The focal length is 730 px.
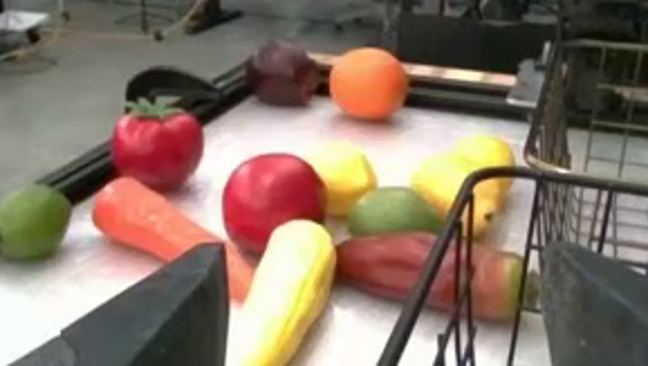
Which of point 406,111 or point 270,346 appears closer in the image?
point 270,346

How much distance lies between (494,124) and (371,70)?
13.5 centimetres

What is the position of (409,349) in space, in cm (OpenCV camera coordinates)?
(4.6, 8.9, 39.6)

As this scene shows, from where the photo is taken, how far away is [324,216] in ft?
1.615

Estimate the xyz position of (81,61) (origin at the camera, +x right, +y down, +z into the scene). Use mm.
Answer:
(-1325, -665, 3931)

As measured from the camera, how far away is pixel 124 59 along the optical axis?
12.957ft

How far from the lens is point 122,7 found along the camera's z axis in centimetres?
497.8

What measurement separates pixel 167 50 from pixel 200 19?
0.750m

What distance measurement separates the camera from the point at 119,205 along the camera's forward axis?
0.481 m

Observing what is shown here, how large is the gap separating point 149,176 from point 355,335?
22.6cm

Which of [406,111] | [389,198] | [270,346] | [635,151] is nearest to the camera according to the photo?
[270,346]

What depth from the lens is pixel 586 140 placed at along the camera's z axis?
27.05 inches

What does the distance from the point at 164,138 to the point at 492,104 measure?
1.193ft

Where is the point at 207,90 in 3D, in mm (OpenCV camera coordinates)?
(-119, -94, 737)

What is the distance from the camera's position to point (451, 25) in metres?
1.939

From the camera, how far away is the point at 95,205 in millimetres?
490

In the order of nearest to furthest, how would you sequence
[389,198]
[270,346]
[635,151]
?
[270,346] → [389,198] → [635,151]

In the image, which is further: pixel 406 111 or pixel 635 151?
pixel 406 111

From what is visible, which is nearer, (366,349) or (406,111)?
(366,349)

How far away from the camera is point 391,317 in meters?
0.422

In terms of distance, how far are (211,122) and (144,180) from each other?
17.9cm

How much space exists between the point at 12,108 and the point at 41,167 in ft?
2.327

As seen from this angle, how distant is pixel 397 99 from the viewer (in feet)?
2.407
